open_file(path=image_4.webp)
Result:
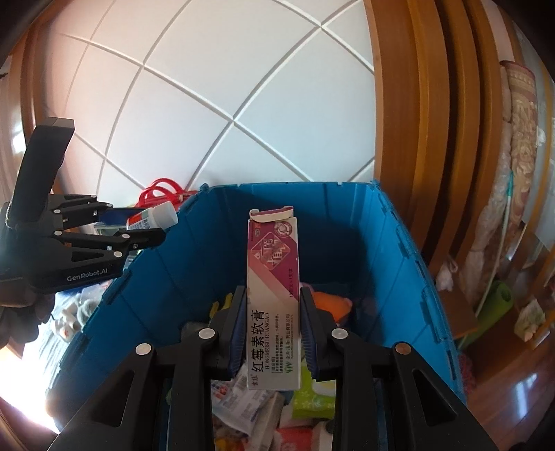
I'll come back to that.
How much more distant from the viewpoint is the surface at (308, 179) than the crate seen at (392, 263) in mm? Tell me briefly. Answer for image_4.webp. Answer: Close to 396 millimetres.
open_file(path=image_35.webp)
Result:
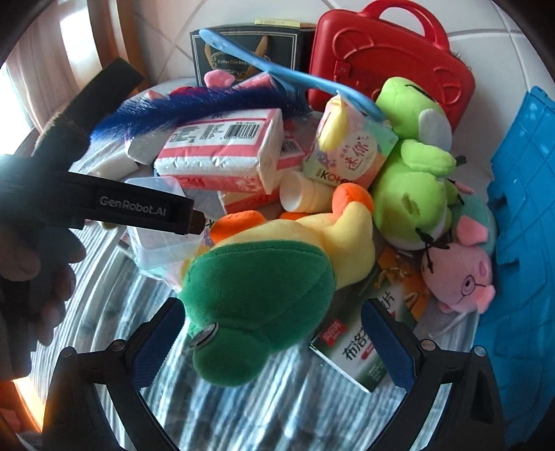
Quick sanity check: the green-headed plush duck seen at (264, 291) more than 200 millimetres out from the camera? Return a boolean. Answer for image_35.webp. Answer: false
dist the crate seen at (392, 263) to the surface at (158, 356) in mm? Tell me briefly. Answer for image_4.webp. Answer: 291 millimetres or so.
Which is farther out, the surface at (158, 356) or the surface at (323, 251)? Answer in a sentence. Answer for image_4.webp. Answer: The surface at (323, 251) is the more distant one.
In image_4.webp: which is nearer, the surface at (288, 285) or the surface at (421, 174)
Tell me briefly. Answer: Should be the surface at (288, 285).
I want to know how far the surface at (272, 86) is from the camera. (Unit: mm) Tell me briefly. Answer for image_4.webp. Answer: Around 501 millimetres.
